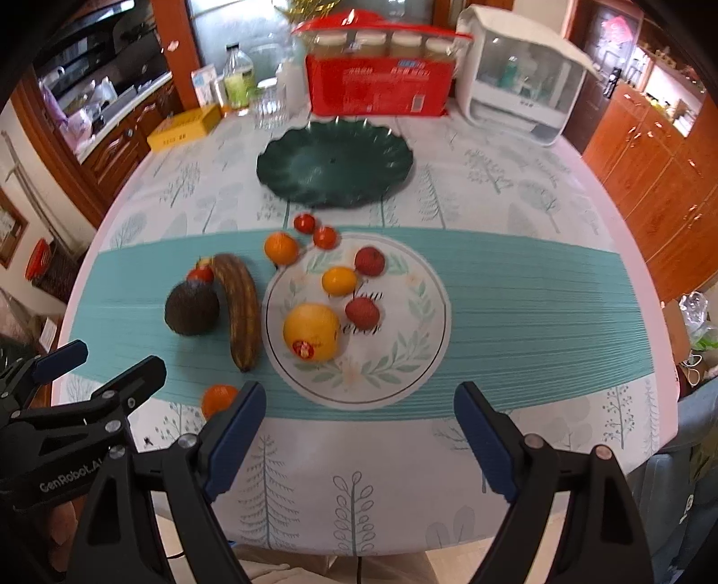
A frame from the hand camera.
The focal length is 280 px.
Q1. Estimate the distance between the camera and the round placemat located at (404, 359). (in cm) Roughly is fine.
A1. 27

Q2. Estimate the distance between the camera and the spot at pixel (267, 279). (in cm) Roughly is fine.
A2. 31

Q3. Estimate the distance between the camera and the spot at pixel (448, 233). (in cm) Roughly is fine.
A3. 34

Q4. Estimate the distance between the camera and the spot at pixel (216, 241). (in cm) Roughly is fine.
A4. 33

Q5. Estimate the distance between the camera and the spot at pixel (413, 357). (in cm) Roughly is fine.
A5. 27

